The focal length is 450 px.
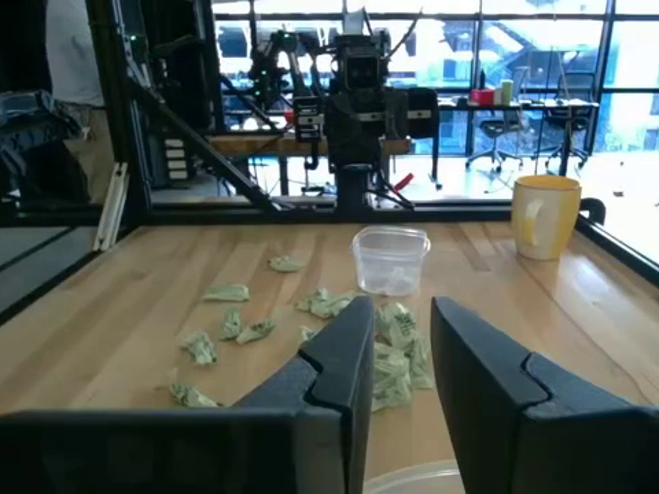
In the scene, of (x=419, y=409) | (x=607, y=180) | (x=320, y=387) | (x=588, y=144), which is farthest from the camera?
(x=588, y=144)

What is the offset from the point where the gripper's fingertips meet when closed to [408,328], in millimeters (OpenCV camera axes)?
(56, 60, 315)

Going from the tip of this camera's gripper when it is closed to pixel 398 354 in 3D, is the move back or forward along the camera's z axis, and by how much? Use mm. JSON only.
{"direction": "forward", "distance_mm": 284}

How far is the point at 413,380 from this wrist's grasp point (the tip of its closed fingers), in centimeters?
27.5

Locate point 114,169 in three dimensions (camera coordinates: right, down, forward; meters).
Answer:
(-0.342, -0.124, 0.744)

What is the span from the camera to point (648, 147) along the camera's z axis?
3979 millimetres

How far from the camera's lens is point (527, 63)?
3.980 m

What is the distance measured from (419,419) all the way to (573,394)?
289 mm

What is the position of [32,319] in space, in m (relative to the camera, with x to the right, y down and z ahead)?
(-0.310, 0.076, 0.495)

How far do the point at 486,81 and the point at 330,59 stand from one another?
13.060 ft

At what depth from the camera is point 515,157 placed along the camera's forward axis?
4.055 metres

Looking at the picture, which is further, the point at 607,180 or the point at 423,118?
the point at 607,180

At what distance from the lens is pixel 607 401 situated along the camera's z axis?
2.27 inches

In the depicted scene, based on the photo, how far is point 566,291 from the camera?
0.499 meters

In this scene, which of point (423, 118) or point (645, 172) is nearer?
point (423, 118)

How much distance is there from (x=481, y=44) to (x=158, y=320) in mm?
4300

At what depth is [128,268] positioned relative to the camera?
2.026 feet

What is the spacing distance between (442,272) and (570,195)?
199 millimetres

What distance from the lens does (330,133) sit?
561 mm

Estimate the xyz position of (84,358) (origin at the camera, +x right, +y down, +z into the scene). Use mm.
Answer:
(-220, 101, 422)

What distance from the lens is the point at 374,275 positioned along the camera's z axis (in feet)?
1.660

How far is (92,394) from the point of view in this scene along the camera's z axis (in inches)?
14.69

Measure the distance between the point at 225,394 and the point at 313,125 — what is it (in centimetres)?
34.4

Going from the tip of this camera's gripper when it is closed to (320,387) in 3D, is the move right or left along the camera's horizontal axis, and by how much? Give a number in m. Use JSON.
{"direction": "left", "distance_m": 0.021}

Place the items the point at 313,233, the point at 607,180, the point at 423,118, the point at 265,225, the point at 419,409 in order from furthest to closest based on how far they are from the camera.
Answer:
the point at 607,180 > the point at 265,225 > the point at 313,233 > the point at 423,118 > the point at 419,409

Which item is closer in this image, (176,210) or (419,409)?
(419,409)

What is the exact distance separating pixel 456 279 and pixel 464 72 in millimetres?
4065
